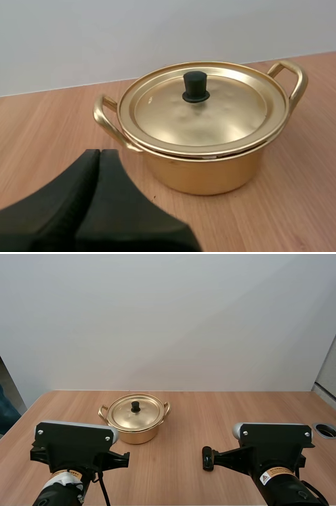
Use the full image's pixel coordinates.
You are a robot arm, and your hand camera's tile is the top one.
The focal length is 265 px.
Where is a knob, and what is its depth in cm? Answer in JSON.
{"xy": [195, 87], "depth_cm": 25.9}
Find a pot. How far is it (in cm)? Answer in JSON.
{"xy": [206, 173], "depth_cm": 22.6}
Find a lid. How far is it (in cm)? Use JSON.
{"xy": [226, 114], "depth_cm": 24.4}
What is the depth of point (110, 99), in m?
0.301
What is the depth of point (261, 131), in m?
0.222
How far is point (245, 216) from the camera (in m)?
0.231
